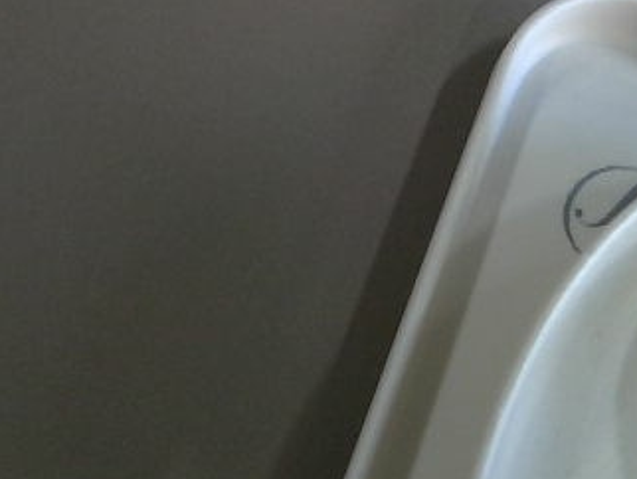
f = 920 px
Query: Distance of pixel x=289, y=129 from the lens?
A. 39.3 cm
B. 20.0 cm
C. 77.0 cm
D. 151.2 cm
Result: B.
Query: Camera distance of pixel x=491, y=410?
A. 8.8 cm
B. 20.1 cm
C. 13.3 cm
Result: B.
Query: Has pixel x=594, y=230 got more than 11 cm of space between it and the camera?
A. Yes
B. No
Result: A.
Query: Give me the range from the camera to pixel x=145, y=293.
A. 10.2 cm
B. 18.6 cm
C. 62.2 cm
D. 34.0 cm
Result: B.
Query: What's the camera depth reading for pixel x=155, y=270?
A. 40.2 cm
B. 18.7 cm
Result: B.
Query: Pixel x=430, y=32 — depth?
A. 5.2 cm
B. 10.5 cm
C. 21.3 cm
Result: C.
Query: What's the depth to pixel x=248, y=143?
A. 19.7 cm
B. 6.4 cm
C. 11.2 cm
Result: A.
